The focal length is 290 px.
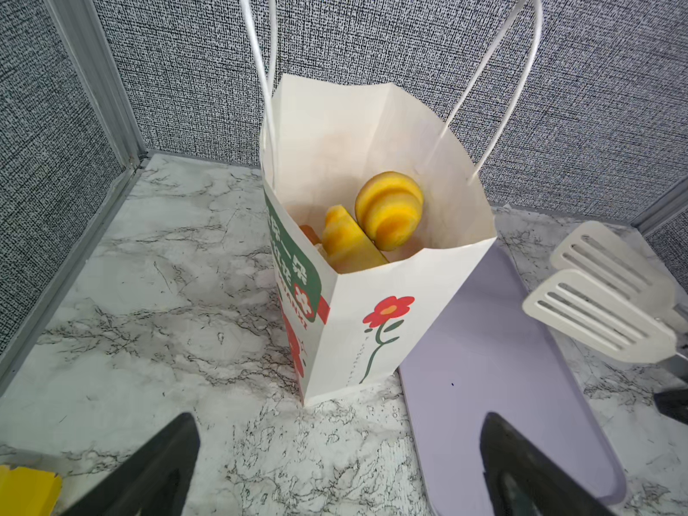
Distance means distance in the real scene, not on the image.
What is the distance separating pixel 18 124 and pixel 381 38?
51.4cm

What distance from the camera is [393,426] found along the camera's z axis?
13.78 inches

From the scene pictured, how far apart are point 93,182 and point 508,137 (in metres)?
0.777

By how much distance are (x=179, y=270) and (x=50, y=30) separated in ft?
1.157

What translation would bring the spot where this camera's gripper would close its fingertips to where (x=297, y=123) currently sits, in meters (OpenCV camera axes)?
(-0.041, -0.174, 0.185)

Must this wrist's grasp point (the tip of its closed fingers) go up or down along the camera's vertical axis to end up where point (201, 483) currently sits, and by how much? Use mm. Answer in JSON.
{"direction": "down", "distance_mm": 162}

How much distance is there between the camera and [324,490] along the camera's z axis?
0.983 ft

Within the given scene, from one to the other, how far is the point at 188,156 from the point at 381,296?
0.565 metres

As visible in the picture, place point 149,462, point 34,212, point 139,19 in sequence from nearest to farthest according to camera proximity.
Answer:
point 149,462
point 34,212
point 139,19

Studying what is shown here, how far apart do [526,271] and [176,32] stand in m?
0.702

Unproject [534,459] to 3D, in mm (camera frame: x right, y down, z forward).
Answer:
(46, 46, 71)

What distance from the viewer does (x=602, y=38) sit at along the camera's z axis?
47.4 centimetres

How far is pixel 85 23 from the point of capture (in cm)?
41.2

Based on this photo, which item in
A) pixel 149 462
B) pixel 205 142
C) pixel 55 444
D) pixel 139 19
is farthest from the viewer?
pixel 205 142

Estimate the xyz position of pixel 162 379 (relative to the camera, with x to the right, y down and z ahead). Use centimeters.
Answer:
(-21.3, 13.3, 32.6)

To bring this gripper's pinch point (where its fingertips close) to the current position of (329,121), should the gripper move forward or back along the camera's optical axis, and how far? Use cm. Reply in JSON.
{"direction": "forward", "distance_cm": 19.6}

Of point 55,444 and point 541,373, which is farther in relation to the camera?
point 541,373

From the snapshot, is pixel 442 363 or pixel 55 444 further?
pixel 442 363

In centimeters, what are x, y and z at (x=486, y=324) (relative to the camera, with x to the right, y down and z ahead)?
(22.3, 9.7, 45.9)

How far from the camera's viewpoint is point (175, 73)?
48.1cm

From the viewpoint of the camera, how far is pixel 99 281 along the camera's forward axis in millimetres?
377

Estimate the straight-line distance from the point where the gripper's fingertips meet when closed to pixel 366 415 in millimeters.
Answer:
288

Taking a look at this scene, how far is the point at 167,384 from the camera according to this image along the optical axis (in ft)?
1.064

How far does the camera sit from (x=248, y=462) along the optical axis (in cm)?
30.0

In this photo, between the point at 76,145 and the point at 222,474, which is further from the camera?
the point at 76,145

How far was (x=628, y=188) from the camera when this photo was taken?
682mm

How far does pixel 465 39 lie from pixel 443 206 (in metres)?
0.379
